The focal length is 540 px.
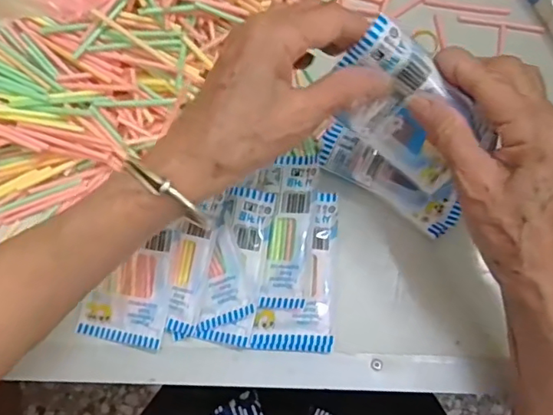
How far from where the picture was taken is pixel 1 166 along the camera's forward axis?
39.7 cm

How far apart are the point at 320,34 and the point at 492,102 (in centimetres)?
9.4

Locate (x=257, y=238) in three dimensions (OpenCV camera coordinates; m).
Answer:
(-0.013, 0.023, 0.367)

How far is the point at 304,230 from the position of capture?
0.360 m

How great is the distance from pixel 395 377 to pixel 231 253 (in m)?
0.139

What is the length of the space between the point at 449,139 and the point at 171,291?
20.0cm

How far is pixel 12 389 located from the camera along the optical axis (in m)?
0.985

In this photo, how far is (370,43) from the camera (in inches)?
11.18

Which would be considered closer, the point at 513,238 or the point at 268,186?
the point at 513,238

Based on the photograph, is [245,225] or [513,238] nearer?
[513,238]

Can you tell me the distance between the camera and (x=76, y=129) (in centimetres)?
38.8

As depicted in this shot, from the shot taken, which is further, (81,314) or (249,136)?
(81,314)

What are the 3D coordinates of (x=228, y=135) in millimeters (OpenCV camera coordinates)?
(-22, -32, 256)

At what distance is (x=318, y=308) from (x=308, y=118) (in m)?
0.135

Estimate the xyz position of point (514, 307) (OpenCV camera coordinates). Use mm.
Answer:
(131, 56, 286)

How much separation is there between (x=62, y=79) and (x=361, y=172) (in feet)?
0.717

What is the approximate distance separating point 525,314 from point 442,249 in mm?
103

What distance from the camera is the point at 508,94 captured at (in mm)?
272

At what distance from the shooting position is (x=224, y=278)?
35.8 cm

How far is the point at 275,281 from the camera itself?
0.357 meters

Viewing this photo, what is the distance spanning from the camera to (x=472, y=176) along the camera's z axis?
0.276 m
